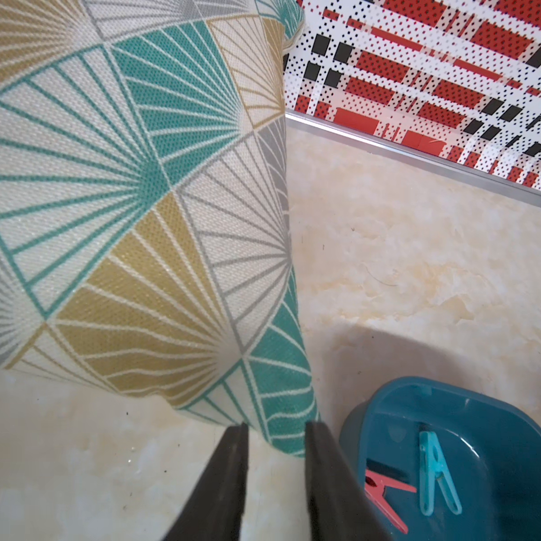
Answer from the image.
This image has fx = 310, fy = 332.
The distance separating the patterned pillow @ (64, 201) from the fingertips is 11.4 cm.
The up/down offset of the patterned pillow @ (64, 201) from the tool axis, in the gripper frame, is 5.6 cm up.
